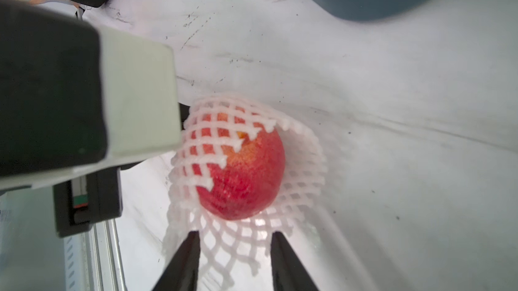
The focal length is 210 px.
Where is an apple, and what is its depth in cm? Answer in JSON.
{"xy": [246, 176], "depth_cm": 9.7}
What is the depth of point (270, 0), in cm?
18.0
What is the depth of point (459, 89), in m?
0.102
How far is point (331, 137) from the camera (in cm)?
13.1
